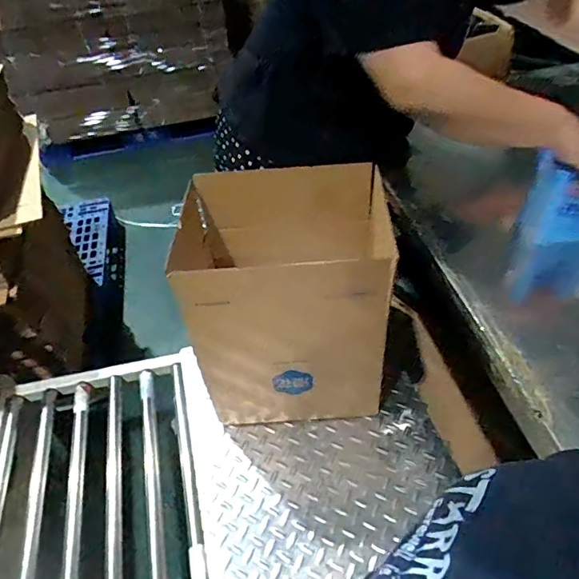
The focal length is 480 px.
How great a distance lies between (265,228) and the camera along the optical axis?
3.290ft

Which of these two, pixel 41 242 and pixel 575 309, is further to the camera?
pixel 41 242

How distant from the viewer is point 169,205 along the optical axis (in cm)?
230.7

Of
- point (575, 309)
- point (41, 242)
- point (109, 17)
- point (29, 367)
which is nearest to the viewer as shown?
point (575, 309)

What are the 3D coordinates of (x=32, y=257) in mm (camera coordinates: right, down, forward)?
(-893, -112, 1668)

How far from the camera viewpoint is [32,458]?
1043mm

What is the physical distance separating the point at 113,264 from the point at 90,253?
4.62 inches

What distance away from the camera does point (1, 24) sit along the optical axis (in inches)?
89.60

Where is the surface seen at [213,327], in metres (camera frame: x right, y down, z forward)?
(-0.127, 0.063, 0.801)

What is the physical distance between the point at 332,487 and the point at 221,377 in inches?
11.71

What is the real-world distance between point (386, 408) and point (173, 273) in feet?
1.83

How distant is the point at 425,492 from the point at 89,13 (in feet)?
8.13

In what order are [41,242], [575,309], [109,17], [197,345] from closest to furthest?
[197,345]
[575,309]
[41,242]
[109,17]

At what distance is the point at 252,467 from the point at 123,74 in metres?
2.21

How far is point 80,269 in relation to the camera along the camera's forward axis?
6.075ft

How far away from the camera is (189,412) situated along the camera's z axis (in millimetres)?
1035

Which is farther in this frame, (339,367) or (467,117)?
(339,367)

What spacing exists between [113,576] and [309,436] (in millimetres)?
432

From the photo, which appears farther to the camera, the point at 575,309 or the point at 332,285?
the point at 575,309

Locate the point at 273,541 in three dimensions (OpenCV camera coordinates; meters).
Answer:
(-0.029, 0.452, 0.860)

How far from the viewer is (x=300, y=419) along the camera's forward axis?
1.02 m

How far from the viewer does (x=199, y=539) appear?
34.80 inches

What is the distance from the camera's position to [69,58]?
2.42 meters
